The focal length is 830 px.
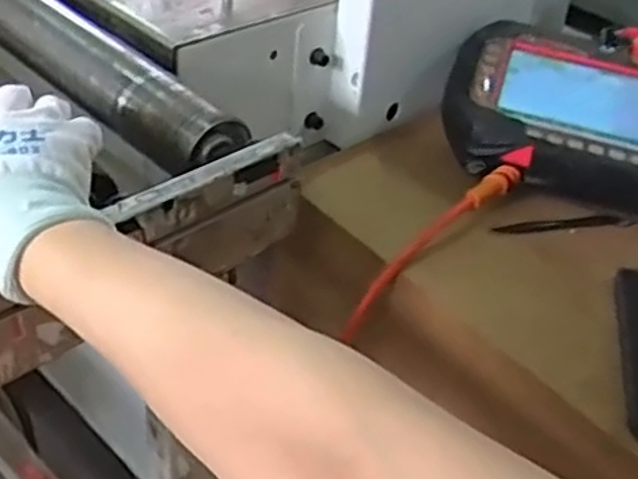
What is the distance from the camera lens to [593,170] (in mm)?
700

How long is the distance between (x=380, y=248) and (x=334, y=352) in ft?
1.36

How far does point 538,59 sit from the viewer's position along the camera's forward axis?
0.81 m

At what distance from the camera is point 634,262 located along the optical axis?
67.7 centimetres

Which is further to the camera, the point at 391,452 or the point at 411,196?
the point at 411,196

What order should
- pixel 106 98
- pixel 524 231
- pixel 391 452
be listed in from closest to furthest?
pixel 391 452
pixel 106 98
pixel 524 231

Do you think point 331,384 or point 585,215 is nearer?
point 331,384

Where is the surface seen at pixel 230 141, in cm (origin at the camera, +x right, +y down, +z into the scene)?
(-6.0, -6.6, 56.0)

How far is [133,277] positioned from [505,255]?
397 mm

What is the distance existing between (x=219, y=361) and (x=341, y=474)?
65 mm

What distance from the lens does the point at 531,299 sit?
25.87 inches

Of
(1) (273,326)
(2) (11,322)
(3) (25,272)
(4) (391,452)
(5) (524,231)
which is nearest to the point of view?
(4) (391,452)

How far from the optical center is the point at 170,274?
0.37 m

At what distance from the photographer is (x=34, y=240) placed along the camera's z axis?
37.8 centimetres

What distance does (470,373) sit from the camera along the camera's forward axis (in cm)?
62.2

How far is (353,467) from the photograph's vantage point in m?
0.29

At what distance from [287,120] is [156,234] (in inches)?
12.05

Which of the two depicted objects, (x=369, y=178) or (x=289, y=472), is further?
(x=369, y=178)

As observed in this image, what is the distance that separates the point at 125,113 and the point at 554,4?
0.71 meters

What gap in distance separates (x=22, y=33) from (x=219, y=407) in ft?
1.45

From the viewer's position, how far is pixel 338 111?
2.545 feet

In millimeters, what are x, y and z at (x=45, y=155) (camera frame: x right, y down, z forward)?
(-142, -44, 434)

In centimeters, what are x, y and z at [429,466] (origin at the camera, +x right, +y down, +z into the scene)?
(3.8, 7.8, 28.5)
